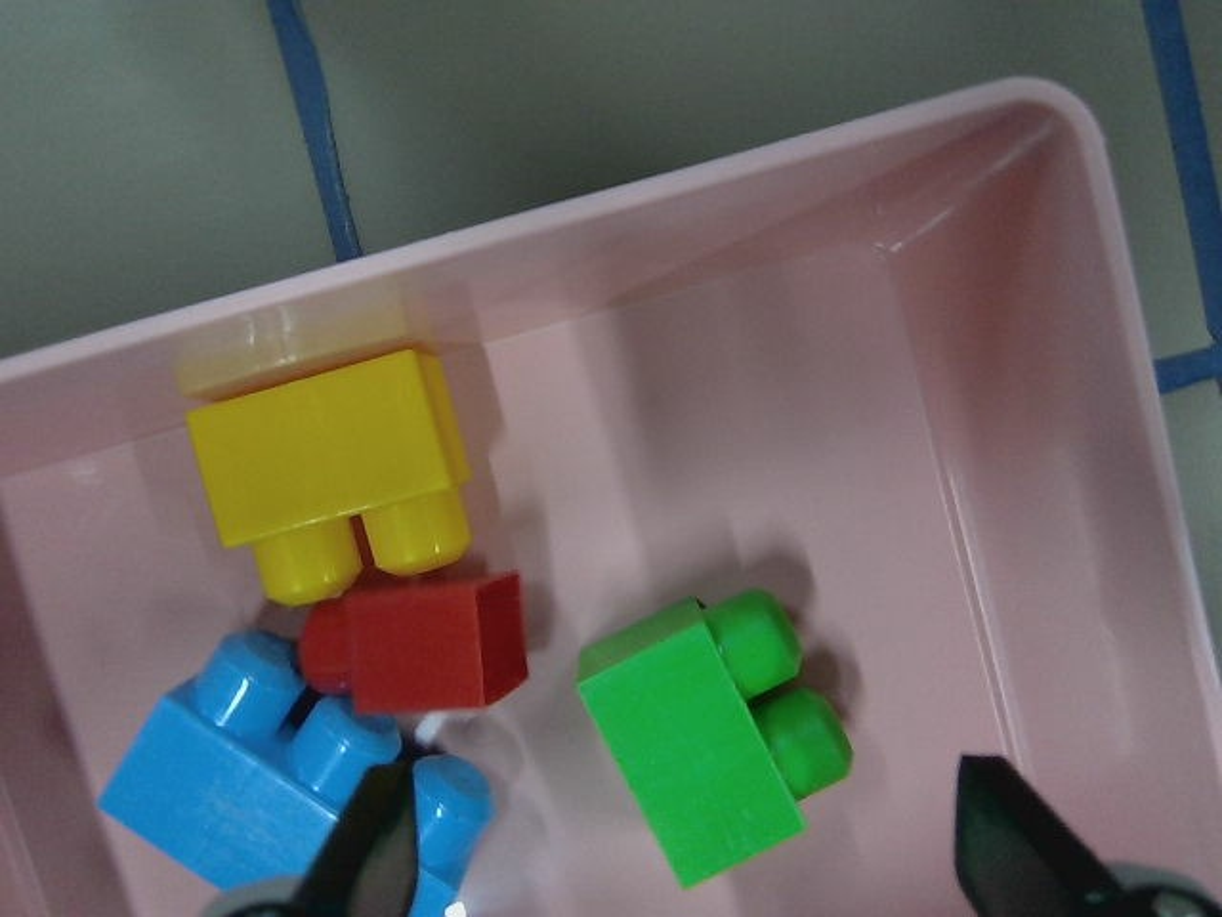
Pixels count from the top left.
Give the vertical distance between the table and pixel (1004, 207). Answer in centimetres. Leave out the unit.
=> 7.0
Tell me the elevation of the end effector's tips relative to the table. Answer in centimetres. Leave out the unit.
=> 10.8
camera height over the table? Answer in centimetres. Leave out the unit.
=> 26.4
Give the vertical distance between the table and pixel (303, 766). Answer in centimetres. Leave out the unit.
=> 3.0
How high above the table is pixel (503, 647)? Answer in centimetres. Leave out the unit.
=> 2.7
